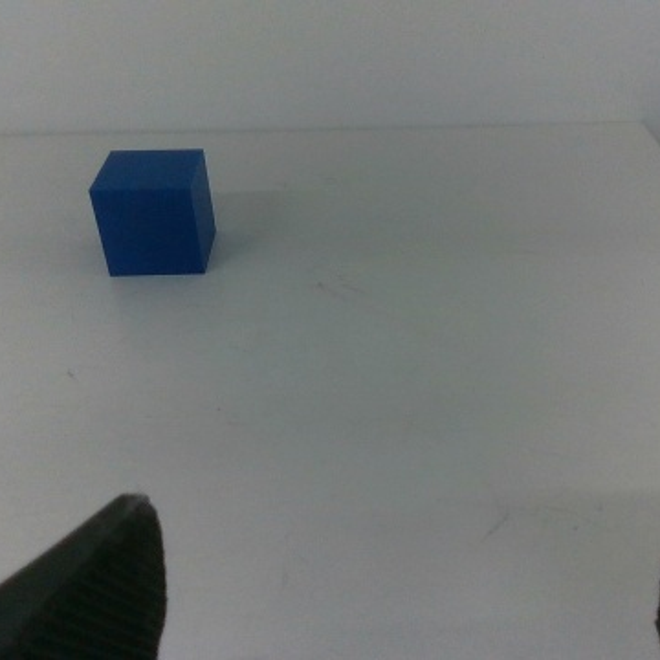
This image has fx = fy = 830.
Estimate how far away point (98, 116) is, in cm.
62.3
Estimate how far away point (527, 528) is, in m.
0.308
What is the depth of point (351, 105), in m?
0.622
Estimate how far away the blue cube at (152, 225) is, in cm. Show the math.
Physical span ≈ 6.7 cm
Endpoints: (151, 151), (154, 274)
Span in pixels = √((154 − 151)² + (274 − 151)²) = 123 px
Depth = focal length × physical span ÷ span in pixels = 830 × 6.7 ÷ 123 = 45.2 cm
